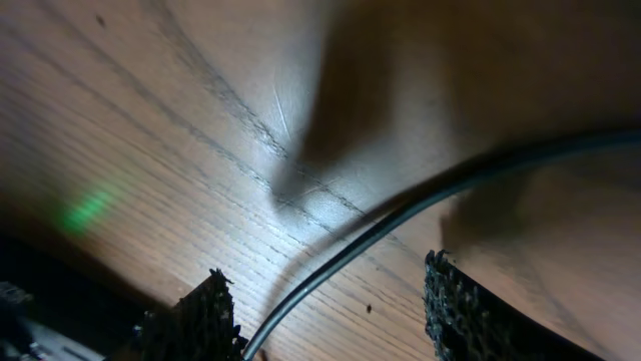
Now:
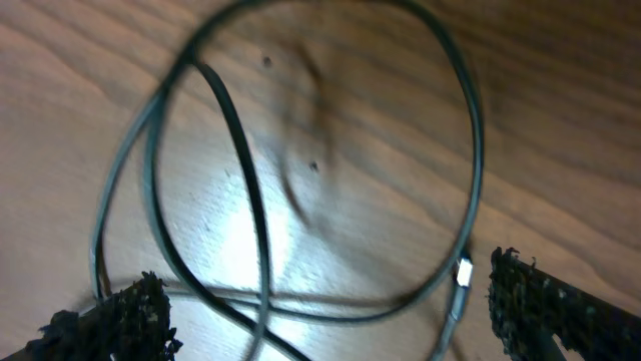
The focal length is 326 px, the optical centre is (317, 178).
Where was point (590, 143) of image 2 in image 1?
out of view
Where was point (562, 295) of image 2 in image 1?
on the gripper
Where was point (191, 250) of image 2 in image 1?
out of view
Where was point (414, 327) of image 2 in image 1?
out of view
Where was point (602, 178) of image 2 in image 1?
out of view
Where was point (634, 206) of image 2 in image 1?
out of view
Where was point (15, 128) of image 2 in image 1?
out of view
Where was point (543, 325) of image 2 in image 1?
on the gripper
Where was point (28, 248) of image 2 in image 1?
out of view
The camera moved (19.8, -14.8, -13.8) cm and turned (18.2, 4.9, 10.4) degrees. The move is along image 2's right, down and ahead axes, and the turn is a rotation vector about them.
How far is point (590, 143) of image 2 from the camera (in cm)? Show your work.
Same point in image 1: out of view, so can't triangulate
Estimated depth ≈ 14.3 cm
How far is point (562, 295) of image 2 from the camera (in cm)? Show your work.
Same point in image 1: it moves with the camera, so can't triangulate
Estimated depth ≈ 6.8 cm
